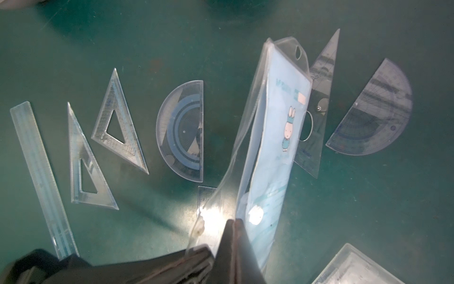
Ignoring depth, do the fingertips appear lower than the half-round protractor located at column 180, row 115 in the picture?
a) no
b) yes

b

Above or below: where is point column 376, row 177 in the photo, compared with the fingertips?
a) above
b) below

a

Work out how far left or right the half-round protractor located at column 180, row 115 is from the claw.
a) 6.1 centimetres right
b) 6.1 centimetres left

b

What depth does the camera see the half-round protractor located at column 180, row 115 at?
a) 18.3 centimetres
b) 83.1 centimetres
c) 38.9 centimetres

a

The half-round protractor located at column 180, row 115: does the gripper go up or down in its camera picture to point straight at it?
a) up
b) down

a

